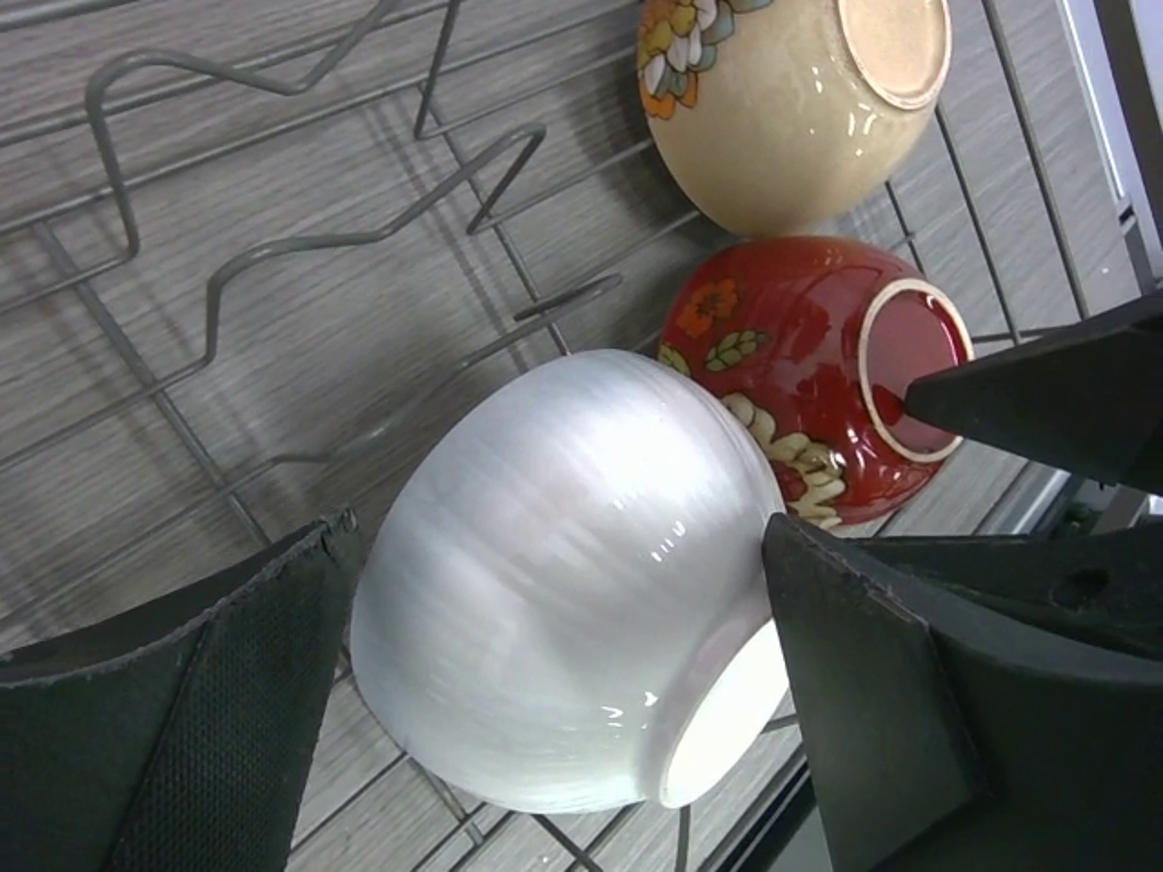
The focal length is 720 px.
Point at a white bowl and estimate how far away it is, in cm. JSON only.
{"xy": [567, 644], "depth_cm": 13.4}
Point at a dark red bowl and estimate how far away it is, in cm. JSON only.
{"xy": [809, 331], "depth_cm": 21.2}
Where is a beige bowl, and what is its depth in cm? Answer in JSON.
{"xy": [785, 104], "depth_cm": 21.3}
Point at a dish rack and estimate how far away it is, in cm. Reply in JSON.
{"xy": [377, 812], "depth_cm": 21.9}
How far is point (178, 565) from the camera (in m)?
0.192
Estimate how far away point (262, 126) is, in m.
0.206
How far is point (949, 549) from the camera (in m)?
0.144
